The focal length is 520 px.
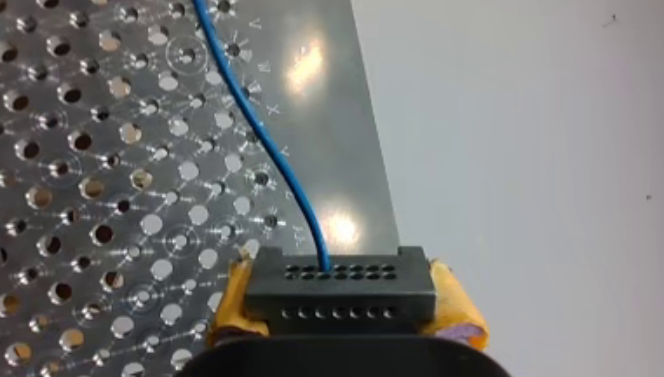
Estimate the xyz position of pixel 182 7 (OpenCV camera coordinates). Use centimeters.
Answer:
(-6.6, -8.0, 23.6)

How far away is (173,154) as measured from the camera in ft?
0.757

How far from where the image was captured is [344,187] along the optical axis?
0.253 metres

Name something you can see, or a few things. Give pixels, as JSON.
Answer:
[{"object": "black connector", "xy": [309, 290]}, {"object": "blue cable", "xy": [251, 124]}]

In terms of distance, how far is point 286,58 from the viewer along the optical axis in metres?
0.249

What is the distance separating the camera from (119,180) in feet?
0.733

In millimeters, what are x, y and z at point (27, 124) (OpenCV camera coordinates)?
(-124, -26, 215)

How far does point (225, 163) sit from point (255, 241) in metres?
0.038

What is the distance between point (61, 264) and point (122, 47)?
0.094m

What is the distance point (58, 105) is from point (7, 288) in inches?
3.01

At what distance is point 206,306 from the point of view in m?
0.231

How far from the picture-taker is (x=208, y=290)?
0.231m

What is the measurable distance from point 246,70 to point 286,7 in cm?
3.6

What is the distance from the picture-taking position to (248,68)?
0.798 ft

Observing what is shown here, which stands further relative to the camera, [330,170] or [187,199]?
[330,170]

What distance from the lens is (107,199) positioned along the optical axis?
0.727ft

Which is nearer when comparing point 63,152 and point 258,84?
point 63,152
